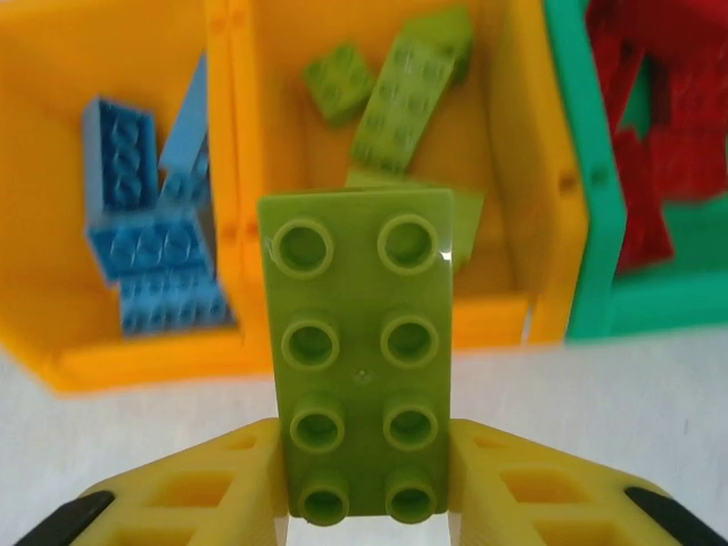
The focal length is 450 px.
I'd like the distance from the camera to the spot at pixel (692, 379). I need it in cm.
20.9
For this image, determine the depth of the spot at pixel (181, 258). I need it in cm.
21.3
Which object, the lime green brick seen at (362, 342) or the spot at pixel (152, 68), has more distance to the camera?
spot at pixel (152, 68)
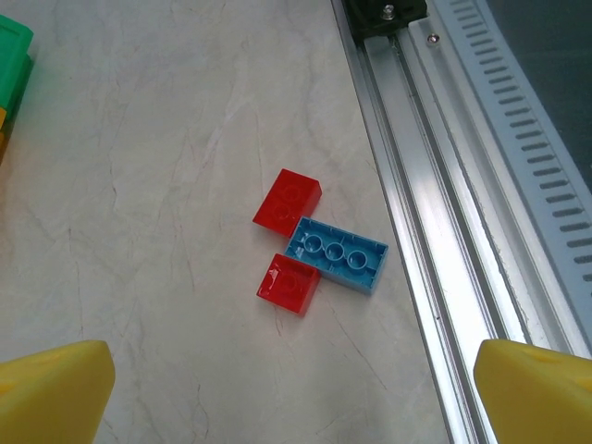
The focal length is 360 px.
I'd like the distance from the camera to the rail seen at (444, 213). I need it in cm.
26.0
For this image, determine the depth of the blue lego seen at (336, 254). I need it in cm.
24.7
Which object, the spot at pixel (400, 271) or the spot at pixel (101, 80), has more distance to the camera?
spot at pixel (101, 80)
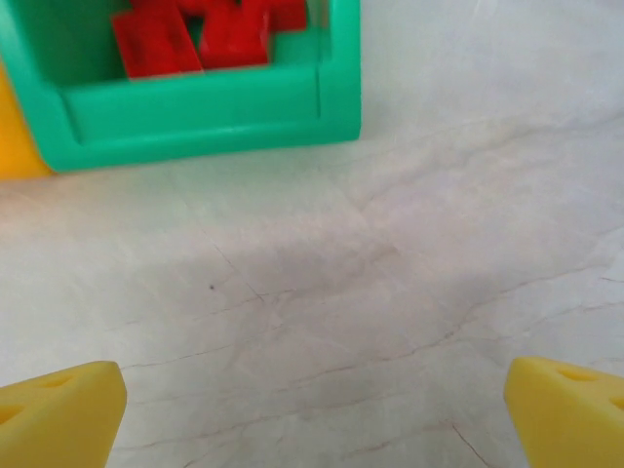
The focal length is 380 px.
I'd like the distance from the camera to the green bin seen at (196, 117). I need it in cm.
14.0
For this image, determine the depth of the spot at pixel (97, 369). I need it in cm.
8.4
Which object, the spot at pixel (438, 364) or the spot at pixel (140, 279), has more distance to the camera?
spot at pixel (140, 279)
